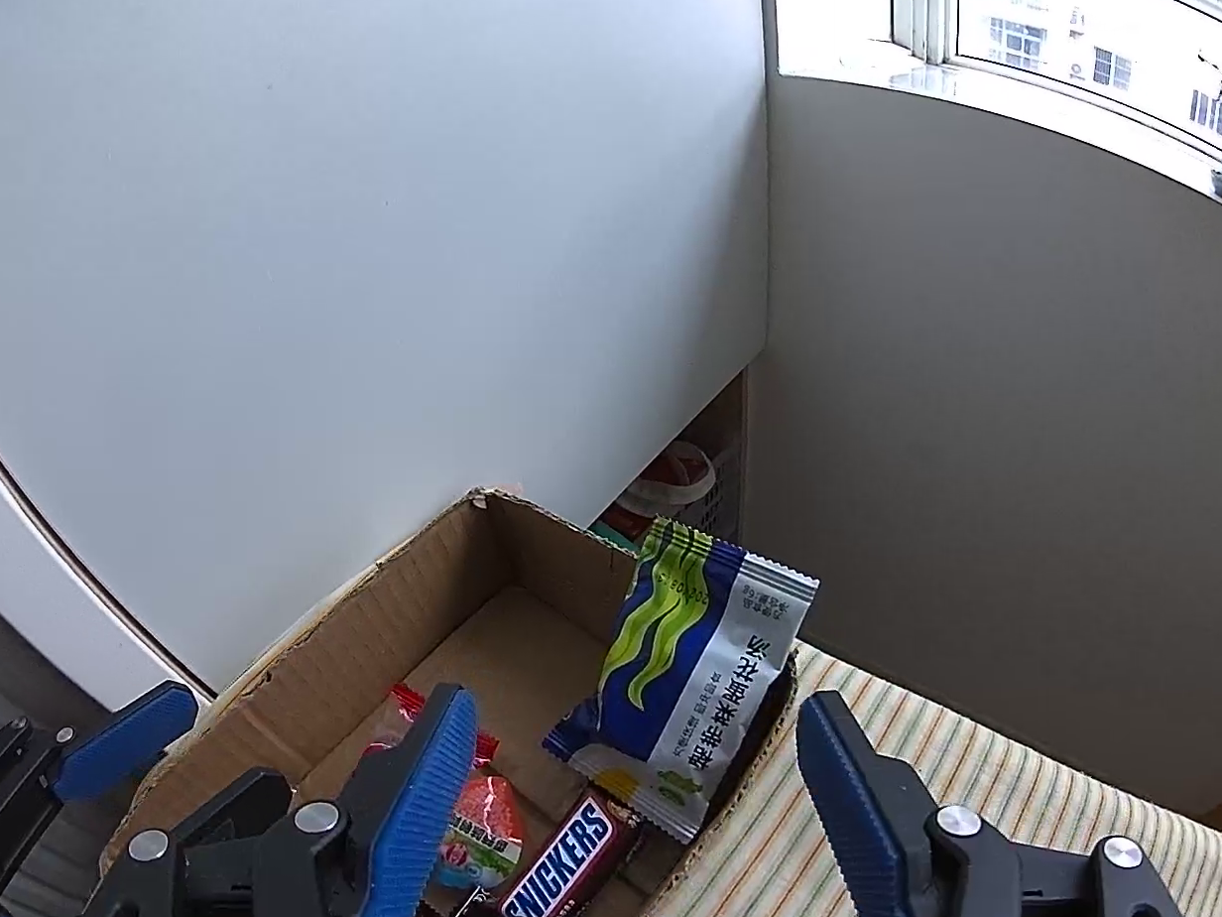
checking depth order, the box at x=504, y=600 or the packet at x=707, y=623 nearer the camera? the packet
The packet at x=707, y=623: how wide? 0.054 m
